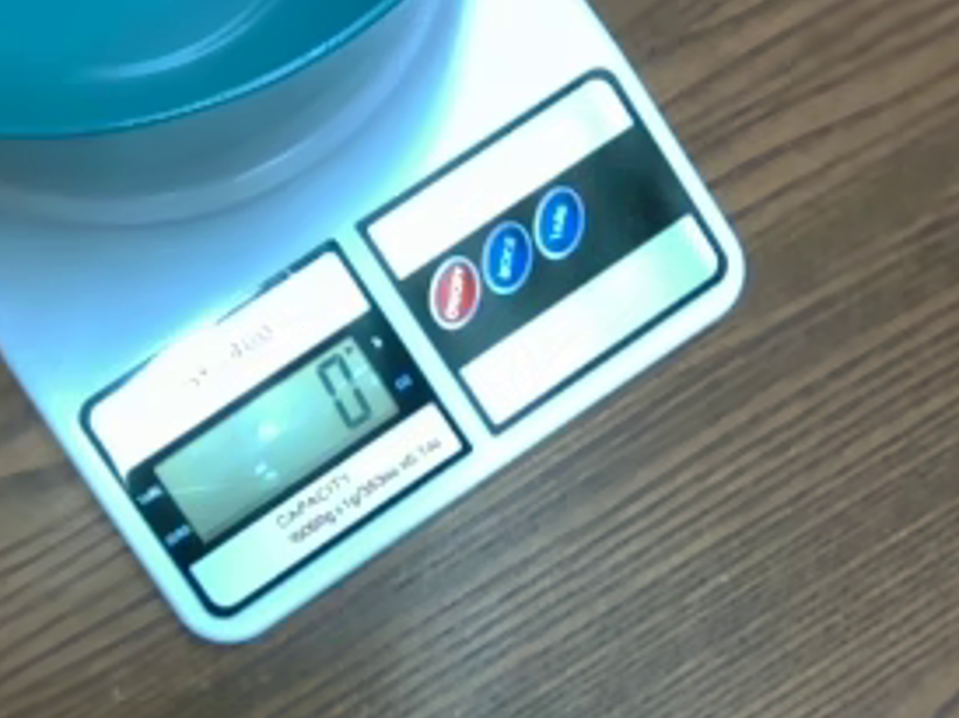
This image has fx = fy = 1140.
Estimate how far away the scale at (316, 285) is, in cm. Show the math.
Real span ≈ 15.0 cm
Edges: (32, 396), (593, 19)
Span in the image = √((593 - 32)² + (396 - 19)²) = 676 px
Distance = focal length · real span / span in the image = 1140 · 15.0 / 676 = 25.3 cm
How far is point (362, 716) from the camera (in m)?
0.263
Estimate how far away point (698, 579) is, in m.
0.269
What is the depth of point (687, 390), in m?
0.273
